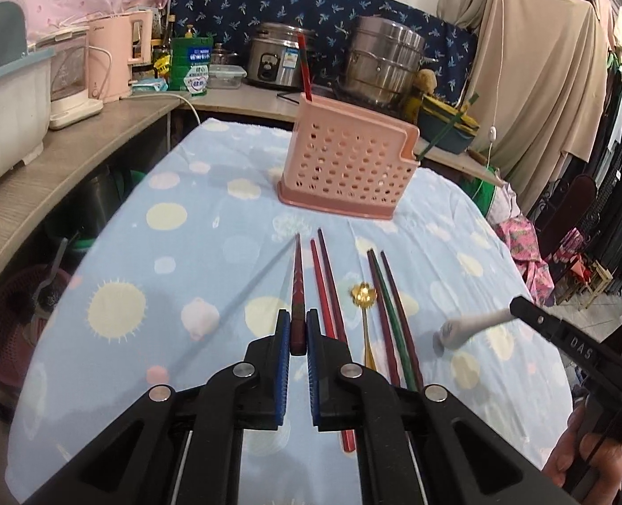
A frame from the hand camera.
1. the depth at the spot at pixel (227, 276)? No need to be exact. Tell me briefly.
Estimated at 10 in.
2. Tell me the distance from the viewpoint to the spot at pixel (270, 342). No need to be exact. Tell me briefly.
Maybe 4 in.
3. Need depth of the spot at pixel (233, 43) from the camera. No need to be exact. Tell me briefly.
I'd say 37 in.
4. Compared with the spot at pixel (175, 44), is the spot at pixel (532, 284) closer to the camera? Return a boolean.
false
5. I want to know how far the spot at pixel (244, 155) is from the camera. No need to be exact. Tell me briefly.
18 in from the camera.
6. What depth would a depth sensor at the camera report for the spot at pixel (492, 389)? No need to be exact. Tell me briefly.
It's roughly 9 in from the lens.
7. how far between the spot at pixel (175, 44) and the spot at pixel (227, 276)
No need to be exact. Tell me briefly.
The distance is about 27 in.
